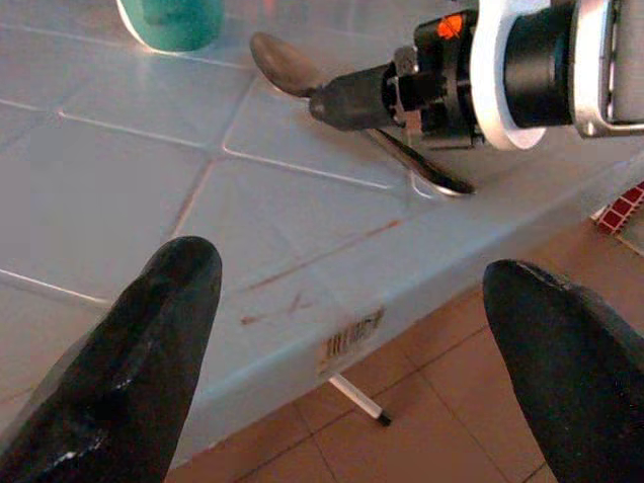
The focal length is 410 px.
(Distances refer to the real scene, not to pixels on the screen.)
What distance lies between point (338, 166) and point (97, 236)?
11.9cm

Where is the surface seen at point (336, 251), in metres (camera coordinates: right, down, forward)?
(0.006, 0.004, 0.175)

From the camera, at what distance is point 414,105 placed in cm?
18.0

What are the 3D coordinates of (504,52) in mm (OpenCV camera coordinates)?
(68, -71, 151)

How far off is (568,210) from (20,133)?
0.996 feet

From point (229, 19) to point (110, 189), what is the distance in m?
0.255

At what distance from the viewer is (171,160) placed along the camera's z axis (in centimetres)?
21.4

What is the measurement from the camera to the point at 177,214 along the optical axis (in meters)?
0.185

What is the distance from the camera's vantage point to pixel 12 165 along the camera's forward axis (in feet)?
0.674

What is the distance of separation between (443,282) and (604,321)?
0.368 feet

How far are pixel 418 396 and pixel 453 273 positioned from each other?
774mm

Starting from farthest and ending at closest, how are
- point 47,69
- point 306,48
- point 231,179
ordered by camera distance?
1. point 306,48
2. point 47,69
3. point 231,179

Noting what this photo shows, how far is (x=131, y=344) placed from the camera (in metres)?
0.062

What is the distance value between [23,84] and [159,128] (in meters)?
0.114

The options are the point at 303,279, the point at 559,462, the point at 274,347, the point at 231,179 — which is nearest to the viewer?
the point at 559,462

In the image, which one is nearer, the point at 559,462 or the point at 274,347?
the point at 559,462

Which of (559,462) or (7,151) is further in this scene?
(7,151)

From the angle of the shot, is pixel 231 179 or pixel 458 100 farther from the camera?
pixel 231 179

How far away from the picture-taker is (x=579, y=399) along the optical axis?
66mm

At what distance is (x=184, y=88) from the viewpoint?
10.72 inches

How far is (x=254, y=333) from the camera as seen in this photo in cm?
14.5

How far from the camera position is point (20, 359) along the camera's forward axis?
13.2 cm

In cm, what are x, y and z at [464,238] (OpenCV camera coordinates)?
(6.4, -0.2, 18.4)
